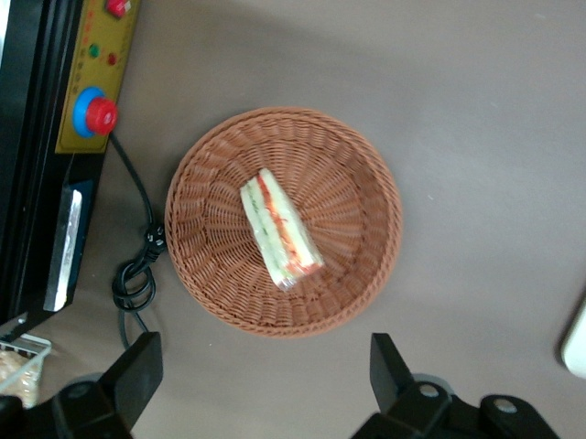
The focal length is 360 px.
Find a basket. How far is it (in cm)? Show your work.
Location: (366, 173)
Edges: (165, 222), (401, 222)
Size in the image = 401 - 165 = 236 px
Physical size ≈ 29.3 cm
Depth = focal length × physical size / size in the image = 360 × 29.3 / 236 = 44.7 cm
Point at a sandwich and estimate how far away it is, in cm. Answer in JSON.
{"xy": [279, 231], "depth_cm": 39.7}
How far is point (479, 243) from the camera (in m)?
0.494
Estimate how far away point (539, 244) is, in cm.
49.2
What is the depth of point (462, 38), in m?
0.443
